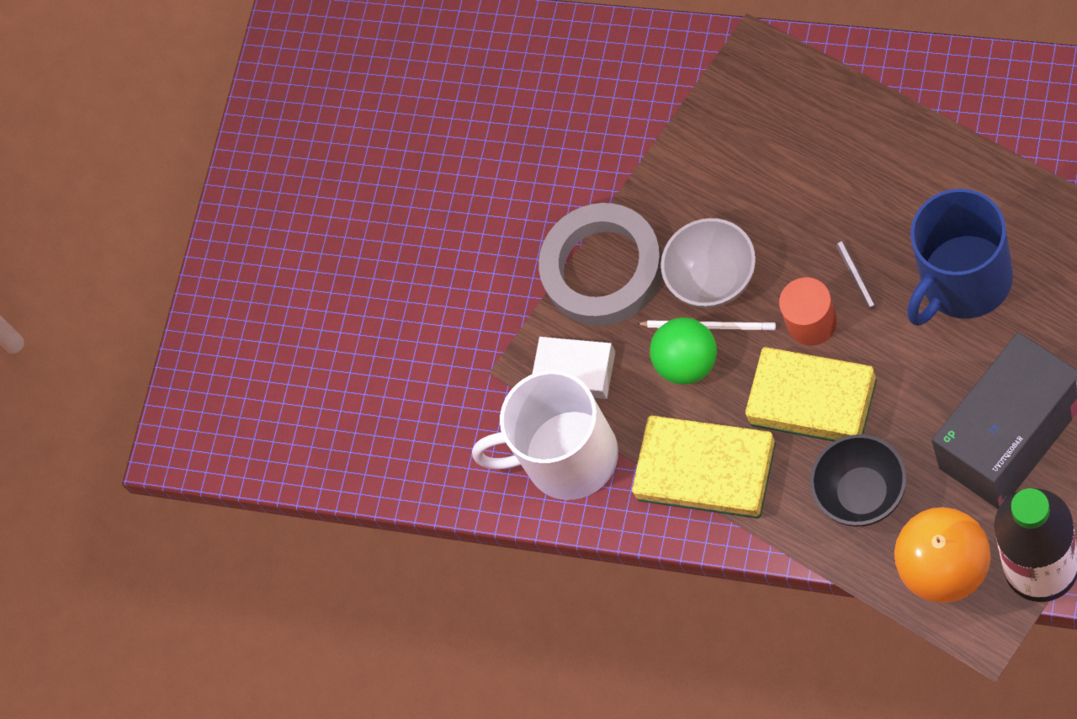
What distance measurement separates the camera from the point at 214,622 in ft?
11.48

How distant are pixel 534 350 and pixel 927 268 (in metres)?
0.38

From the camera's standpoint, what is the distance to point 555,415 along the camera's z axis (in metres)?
2.55

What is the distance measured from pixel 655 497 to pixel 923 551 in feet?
0.85

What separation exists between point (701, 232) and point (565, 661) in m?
0.95

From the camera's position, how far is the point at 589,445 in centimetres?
244.2

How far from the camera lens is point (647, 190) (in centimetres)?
262.0

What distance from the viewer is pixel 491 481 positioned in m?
2.55

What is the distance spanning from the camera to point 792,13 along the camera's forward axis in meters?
3.64

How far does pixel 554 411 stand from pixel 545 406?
0.063 ft

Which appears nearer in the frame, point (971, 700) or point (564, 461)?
point (564, 461)

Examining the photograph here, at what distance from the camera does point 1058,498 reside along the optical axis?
7.553 ft

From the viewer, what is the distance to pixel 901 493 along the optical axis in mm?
2421

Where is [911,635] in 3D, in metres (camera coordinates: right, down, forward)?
(0.440, 0.325, 3.297)

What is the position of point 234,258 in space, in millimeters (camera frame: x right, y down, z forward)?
(-293, -97, 2692)

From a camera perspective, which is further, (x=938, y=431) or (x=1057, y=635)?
(x=1057, y=635)

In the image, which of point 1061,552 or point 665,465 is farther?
point 665,465
